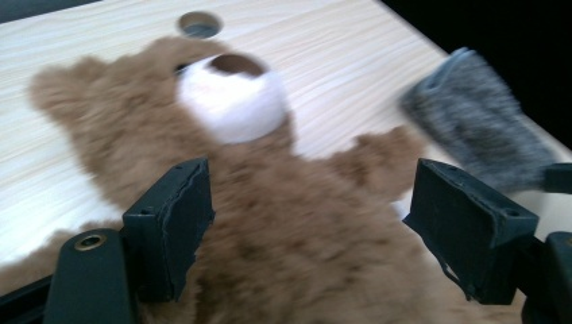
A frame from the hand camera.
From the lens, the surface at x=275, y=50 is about 13.1 inches away.
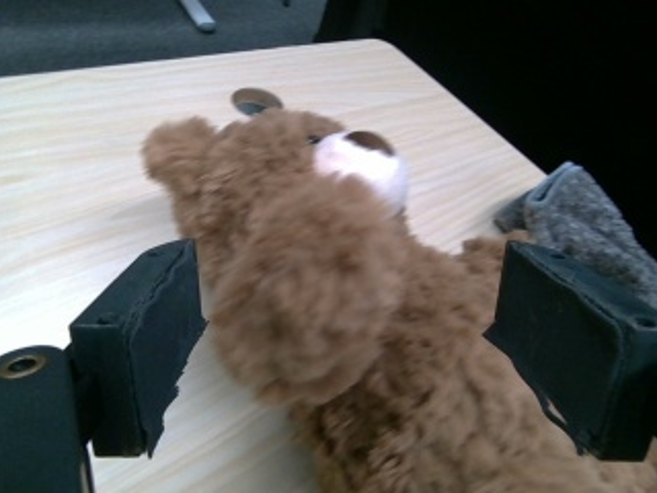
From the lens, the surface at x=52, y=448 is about 1.9 inches away.
